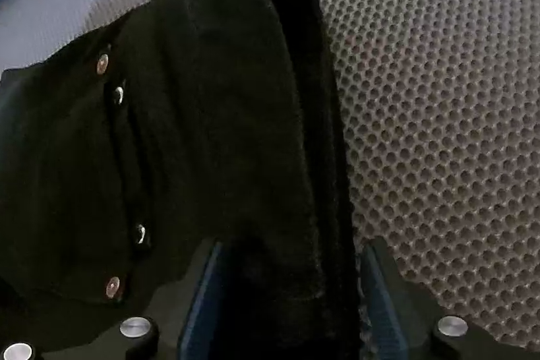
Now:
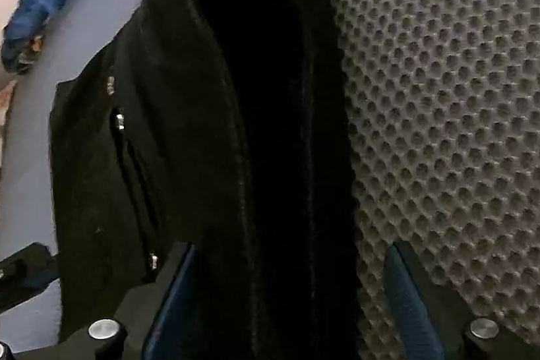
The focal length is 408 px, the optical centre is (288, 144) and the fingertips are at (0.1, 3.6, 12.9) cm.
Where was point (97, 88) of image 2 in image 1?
[75, 70]
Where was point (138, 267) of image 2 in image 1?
[117, 242]
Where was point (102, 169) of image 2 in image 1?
[75, 145]
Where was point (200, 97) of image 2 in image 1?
[254, 60]
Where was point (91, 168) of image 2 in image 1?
[56, 147]
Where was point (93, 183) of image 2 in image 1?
[57, 162]
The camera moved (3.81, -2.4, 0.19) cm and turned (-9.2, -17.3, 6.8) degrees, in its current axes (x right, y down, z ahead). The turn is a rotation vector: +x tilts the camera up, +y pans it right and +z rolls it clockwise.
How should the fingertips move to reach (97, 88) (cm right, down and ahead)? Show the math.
Same point in image 1: (75, 70)
Lens distortion: too large to triangulate
Depth by eye ≈ 21.3 cm
Right of the camera ≈ -10.9 cm
Down from the camera ≈ -3.2 cm
Offset = (right, down, depth) − fingertips = (-10.9, -3.2, 21.3) − (0.1, 3.6, 12.9) = (-11.0, -6.8, 8.4) cm
Between the fingers? no
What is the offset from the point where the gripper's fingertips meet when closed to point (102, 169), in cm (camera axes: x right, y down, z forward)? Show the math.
Same point in image 1: (75, 145)
Lens distortion: too large to triangulate
Depth by eye ≈ 18.9 cm
Right of the camera ≈ -9.3 cm
Down from the camera ≈ 1.3 cm
Offset = (right, down, depth) − fingertips = (-9.3, 1.3, 18.9) − (0.1, 3.6, 12.9) = (-9.4, -2.3, 6.0) cm
Between the fingers? no
